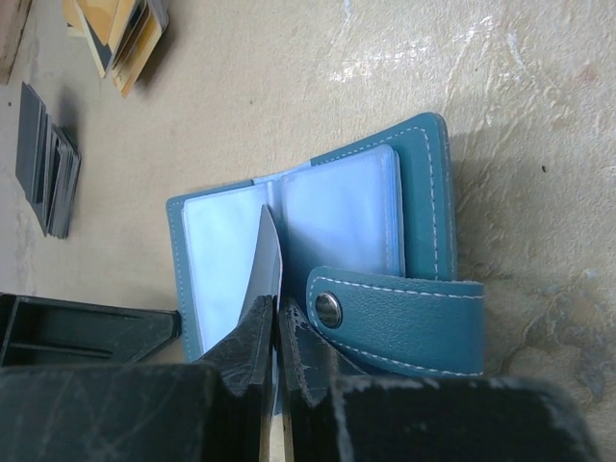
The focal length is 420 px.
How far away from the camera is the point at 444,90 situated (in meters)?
0.127

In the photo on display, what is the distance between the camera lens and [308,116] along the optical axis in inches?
6.43

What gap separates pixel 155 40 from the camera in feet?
0.702

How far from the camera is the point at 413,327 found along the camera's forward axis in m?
0.094

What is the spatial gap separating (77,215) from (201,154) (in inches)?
7.47

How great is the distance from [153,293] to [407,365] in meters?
0.201

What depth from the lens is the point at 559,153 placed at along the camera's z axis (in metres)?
0.108

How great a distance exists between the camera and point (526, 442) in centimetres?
3.1

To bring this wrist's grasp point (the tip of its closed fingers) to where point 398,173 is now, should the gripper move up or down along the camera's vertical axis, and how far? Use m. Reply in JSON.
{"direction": "up", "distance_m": 0.043}

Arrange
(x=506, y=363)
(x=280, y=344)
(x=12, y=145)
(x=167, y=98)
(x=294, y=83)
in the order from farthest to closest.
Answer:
(x=12, y=145)
(x=167, y=98)
(x=294, y=83)
(x=506, y=363)
(x=280, y=344)

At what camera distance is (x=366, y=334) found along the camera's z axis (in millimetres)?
102

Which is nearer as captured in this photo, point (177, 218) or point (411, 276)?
point (411, 276)

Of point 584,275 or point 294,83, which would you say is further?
point 294,83

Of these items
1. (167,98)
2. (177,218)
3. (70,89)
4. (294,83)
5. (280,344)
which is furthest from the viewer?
(70,89)

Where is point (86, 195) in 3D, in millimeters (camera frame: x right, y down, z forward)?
(-178, -28, 323)

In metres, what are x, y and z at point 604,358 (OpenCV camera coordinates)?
(0.072, 0.031, 0.105)

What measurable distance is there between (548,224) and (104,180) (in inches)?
11.19

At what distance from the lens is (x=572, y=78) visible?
0.347ft

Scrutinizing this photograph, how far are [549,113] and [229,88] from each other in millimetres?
135

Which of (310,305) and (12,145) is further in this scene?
(12,145)

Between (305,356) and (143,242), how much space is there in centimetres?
20.3

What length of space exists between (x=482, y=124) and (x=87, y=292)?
0.328 meters

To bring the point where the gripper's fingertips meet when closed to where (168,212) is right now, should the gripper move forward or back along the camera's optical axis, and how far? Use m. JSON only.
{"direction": "forward", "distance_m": 0.063}

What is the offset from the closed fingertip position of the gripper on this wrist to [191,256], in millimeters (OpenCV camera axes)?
(-47, -16, 57)

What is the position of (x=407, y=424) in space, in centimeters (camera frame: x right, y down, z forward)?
(0.7, 1.4, 3.1)

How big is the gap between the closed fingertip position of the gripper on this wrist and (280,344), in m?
0.049

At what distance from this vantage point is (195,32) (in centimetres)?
21.0
